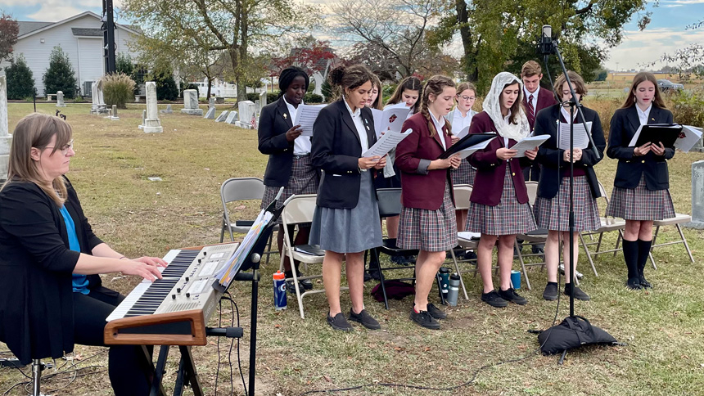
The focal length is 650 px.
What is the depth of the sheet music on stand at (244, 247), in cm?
265.6
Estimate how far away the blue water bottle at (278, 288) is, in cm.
520.3
